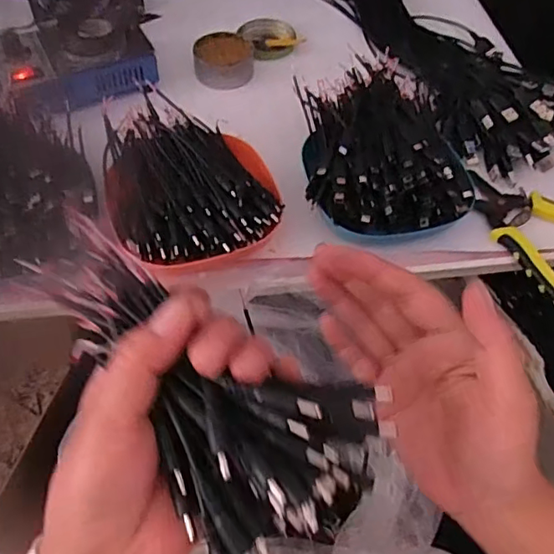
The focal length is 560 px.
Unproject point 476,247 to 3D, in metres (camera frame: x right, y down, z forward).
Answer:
(0.174, -0.026, 0.490)

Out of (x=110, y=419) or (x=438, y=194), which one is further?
(x=438, y=194)

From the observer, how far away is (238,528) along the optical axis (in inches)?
8.47

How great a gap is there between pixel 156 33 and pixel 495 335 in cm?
54.0

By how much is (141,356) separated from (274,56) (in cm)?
48.7

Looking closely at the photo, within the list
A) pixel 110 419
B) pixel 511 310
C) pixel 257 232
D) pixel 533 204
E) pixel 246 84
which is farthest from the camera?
pixel 511 310

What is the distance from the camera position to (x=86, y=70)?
0.545 m

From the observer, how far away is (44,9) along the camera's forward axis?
24.16 inches

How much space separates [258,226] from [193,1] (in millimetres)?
387

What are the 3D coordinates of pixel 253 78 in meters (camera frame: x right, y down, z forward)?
(-0.026, -0.215, 0.607)

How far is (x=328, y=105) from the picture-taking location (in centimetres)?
50.9

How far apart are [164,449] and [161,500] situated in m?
0.022

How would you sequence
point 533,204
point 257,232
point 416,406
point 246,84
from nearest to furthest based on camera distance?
point 416,406
point 257,232
point 533,204
point 246,84

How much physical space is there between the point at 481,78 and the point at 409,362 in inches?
14.39

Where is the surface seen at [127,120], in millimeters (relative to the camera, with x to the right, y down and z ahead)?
(-131, -137, 492)

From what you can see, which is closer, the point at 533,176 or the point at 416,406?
the point at 416,406

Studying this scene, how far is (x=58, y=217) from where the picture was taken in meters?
0.413

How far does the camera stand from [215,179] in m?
0.457

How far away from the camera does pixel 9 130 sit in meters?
0.453

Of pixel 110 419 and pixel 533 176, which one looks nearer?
pixel 110 419

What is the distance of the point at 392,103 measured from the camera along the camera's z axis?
0.493 metres

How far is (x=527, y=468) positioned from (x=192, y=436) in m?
0.162

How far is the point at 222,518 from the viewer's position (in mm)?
215
